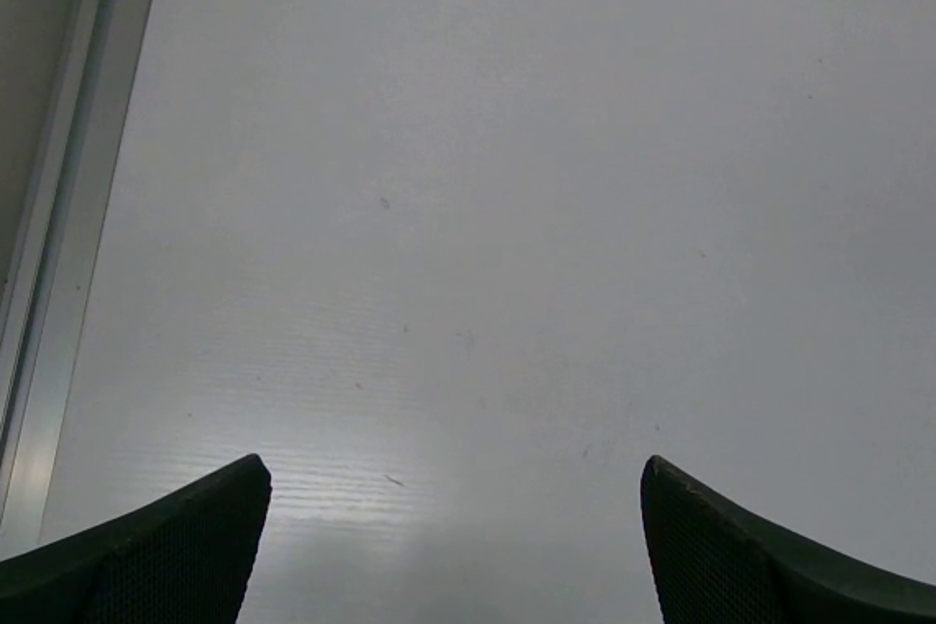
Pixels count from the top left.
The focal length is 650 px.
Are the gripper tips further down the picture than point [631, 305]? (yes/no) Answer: Yes
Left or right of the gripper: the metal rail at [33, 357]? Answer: left
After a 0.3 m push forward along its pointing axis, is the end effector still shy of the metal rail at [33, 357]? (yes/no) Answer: No
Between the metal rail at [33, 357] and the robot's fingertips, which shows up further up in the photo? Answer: The metal rail at [33, 357]
